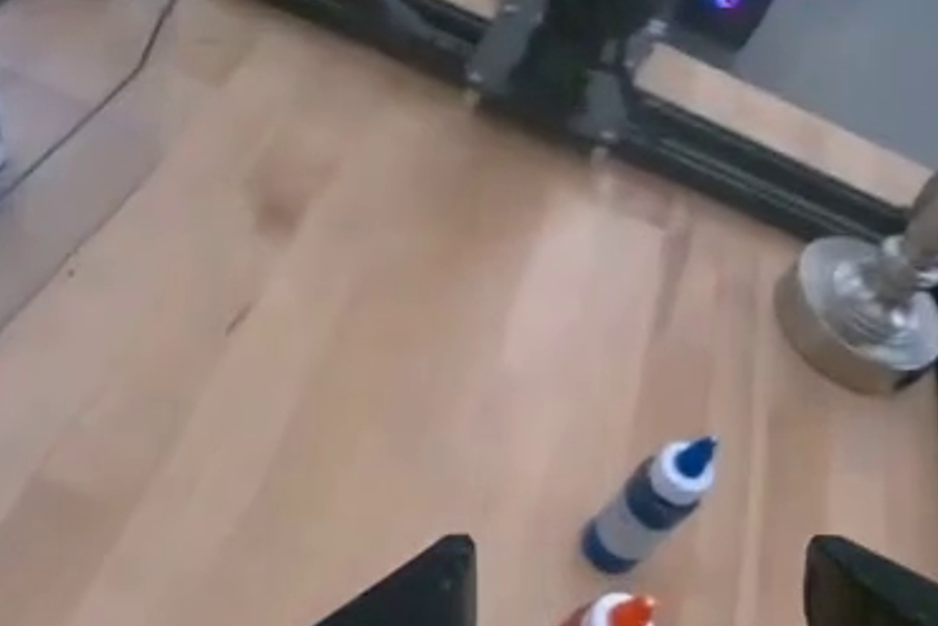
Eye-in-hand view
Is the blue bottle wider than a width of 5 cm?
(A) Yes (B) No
B
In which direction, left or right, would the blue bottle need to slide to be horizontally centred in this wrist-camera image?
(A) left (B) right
A
